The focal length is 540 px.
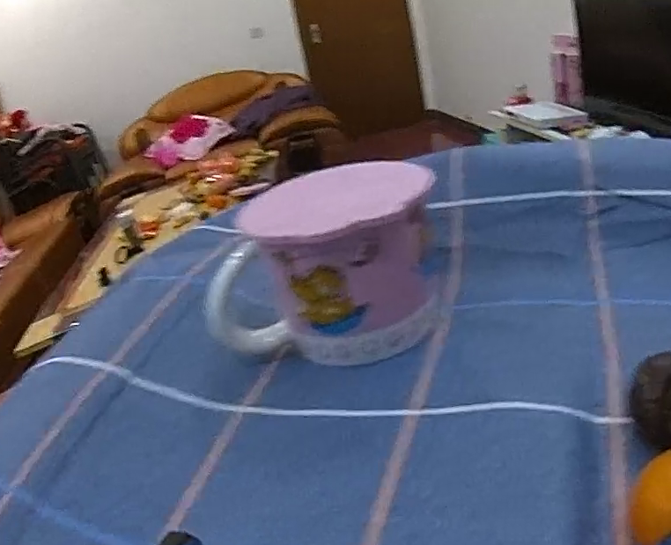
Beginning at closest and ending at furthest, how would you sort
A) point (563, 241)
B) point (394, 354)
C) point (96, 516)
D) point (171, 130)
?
point (96, 516) < point (394, 354) < point (563, 241) < point (171, 130)

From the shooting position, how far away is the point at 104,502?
0.700 ft

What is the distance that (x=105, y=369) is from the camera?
0.286 metres

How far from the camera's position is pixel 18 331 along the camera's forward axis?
6.675 feet

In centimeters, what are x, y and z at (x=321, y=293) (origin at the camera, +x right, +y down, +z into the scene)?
(-0.7, 1.0, 25.8)

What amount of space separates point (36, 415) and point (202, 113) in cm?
365.4

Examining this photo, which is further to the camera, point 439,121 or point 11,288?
point 439,121

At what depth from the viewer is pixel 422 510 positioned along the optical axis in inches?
6.97

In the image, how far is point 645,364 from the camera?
17.8cm

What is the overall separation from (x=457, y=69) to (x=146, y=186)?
221.5 centimetres

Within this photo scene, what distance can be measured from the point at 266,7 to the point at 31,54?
1.880 m

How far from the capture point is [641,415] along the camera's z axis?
0.561 ft

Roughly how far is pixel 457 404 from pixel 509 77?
3.068 m

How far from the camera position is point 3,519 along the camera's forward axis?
0.658 ft

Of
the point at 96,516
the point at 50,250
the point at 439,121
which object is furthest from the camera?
the point at 439,121

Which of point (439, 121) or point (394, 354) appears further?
point (439, 121)

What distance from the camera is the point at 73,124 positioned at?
146.33 inches

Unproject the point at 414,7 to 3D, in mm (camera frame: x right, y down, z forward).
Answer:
(543, -2214, 4044)

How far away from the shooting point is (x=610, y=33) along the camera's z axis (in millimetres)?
1636

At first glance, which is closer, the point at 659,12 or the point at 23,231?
the point at 659,12

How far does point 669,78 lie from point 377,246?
168.0 centimetres

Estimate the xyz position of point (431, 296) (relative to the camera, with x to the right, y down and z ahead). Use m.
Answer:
(0.050, 0.012, 0.282)

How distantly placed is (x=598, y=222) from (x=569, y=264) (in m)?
0.037
